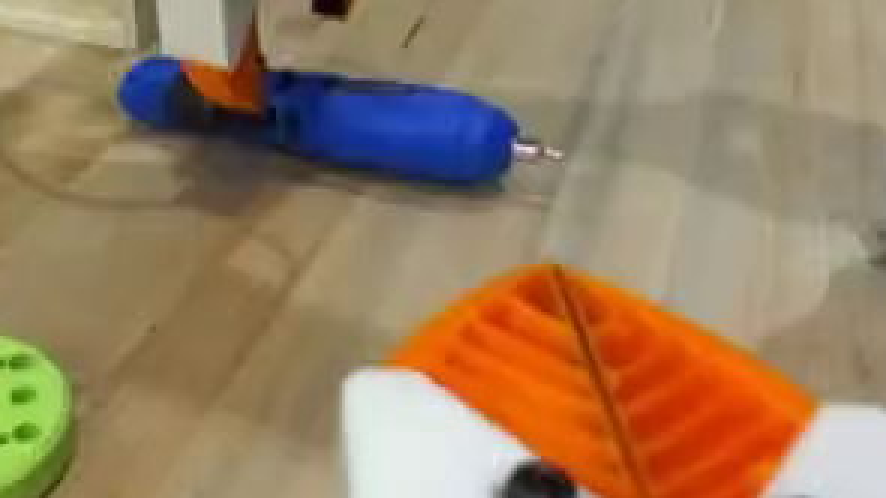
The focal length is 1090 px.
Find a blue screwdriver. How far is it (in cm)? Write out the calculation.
Position in the image: (409, 130)
Edges: (120, 90), (558, 152)
Size in the image = √((558 − 120)² + (152 − 90)²) = 442 px
Real size ≈ 22.8 cm
Distance from the camera = focal length × real size / size in the image = 1090 × 22.8 / 442 = 56.2 cm
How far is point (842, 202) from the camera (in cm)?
52.2
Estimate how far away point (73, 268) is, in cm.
48.3
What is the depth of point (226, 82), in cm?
48.9
